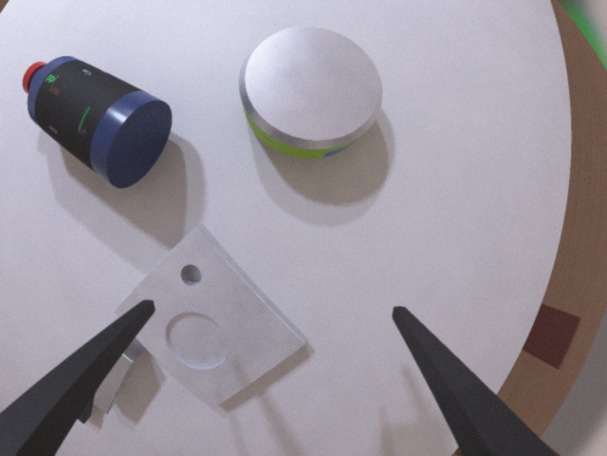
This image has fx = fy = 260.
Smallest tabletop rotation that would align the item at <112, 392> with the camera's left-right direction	53°
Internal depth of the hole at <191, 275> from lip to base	13 millimeters
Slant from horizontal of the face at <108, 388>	0°
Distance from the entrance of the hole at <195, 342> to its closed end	4 millimeters
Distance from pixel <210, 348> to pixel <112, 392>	97 millimeters
